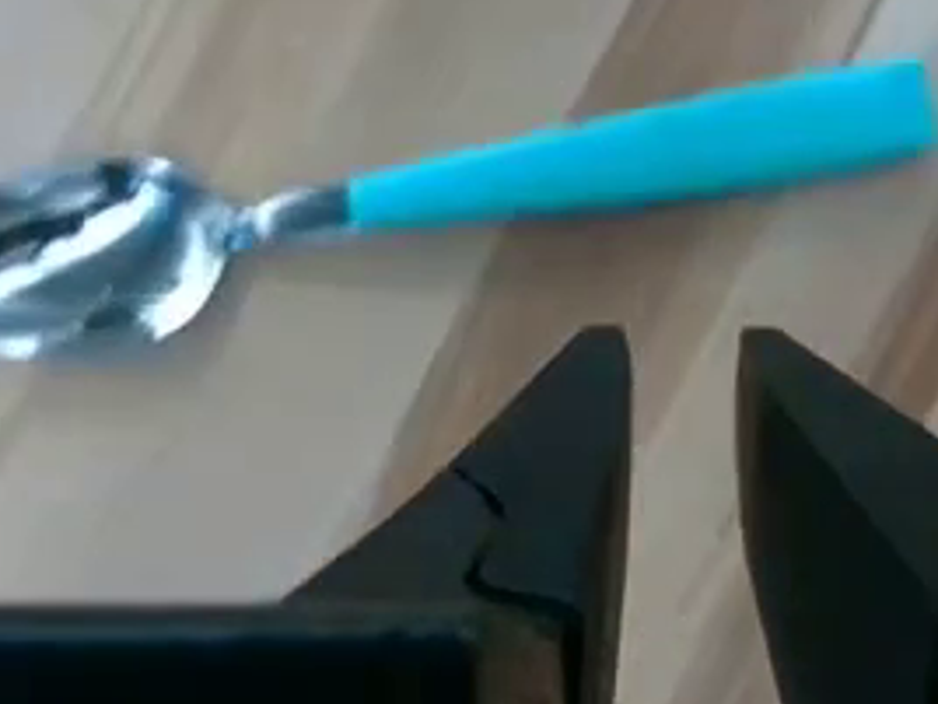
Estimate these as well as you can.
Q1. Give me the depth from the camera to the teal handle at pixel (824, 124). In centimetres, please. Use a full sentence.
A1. The teal handle at pixel (824, 124) appears at a camera distance of 21.2 cm.

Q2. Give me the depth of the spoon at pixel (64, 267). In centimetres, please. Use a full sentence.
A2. The spoon at pixel (64, 267) appears at a camera distance of 22.1 cm.

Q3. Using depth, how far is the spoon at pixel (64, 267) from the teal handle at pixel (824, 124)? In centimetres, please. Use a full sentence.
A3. Going straight from the spoon at pixel (64, 267) to the teal handle at pixel (824, 124) covers 14.9 cm.

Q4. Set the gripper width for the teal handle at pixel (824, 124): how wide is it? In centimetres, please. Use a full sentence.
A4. To grasp the teal handle at pixel (824, 124), the gripper must open about 1.6 cm.

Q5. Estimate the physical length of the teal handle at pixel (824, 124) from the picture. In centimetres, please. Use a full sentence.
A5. Lengthwise, the teal handle at pixel (824, 124) comes in at around 11.1 cm.

